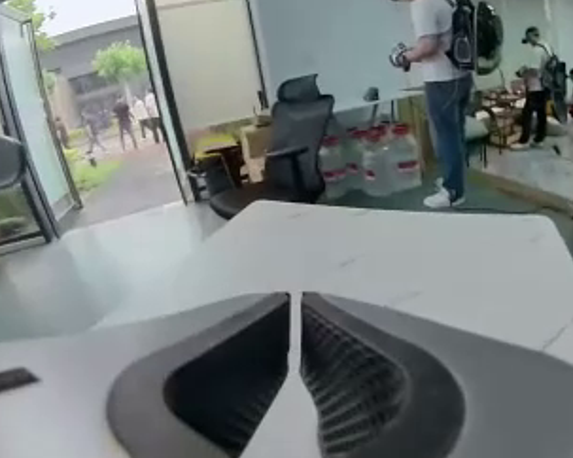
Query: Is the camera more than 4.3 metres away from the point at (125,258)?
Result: no
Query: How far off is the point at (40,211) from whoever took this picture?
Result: 2.38 metres
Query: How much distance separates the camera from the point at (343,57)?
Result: 2.40 metres
